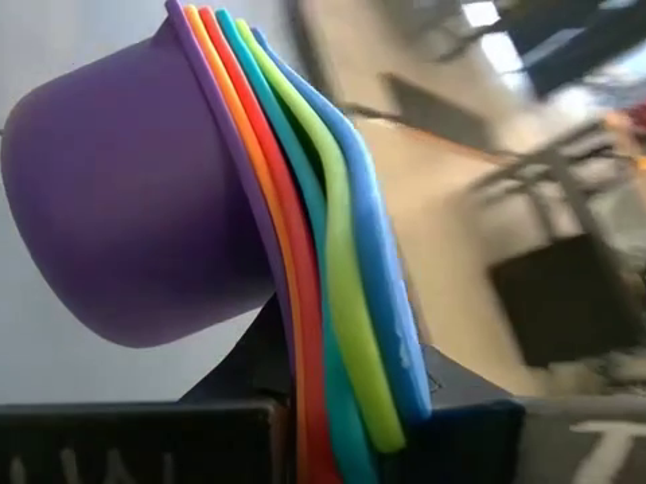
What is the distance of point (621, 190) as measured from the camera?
2.611 metres

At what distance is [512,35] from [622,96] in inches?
44.28

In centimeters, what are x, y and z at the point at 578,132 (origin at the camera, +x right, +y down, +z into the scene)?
(142.5, -61.6, 256.7)

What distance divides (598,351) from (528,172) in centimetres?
123.7

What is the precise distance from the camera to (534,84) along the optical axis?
4.475 meters

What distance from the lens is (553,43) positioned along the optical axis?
4.264 meters

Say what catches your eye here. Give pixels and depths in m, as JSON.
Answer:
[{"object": "stacked flat handles", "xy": [323, 355], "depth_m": 0.061}]

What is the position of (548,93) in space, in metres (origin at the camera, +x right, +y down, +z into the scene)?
(2.196, -1.457, 4.458)

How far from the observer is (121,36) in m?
0.323

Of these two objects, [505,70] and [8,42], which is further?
[505,70]

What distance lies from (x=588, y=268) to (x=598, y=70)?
2.896 m

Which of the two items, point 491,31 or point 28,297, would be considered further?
point 491,31

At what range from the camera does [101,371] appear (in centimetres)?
21.7

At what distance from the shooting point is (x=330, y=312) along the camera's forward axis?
62mm

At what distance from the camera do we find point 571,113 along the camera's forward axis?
14.344ft

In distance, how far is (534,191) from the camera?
2942mm

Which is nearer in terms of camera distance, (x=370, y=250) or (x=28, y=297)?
(x=370, y=250)

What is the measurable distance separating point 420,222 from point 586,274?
80.7 centimetres
